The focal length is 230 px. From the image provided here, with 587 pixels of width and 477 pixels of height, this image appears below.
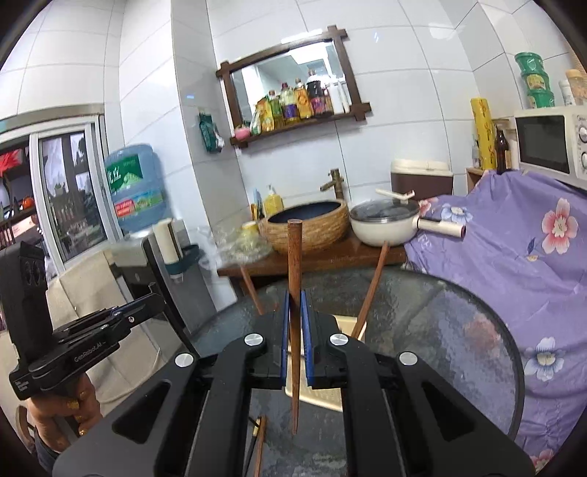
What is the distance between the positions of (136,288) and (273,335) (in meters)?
1.160

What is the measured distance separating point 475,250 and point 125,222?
54.09 inches

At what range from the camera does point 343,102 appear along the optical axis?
94.0 cm

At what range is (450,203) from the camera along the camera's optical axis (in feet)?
2.320

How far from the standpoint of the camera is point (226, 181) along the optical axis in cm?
114.8

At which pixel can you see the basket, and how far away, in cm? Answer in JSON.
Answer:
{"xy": [347, 323], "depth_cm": 28.4}

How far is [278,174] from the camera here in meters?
1.235

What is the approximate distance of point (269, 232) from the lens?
0.917m

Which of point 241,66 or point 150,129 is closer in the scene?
point 150,129

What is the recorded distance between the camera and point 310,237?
85.5cm

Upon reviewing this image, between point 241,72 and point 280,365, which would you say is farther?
point 241,72

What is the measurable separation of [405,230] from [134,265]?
111.5cm

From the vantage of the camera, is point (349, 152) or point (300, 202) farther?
point (300, 202)

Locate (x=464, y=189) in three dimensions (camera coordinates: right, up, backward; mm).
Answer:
(947, 264, -966)

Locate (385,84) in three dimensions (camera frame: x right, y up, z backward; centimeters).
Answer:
(47.6, 78.3, -90.0)

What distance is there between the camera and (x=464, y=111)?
811 mm

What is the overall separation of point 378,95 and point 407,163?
16.55 inches

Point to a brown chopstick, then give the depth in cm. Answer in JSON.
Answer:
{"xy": [294, 250], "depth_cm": 11.4}

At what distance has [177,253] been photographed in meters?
0.855
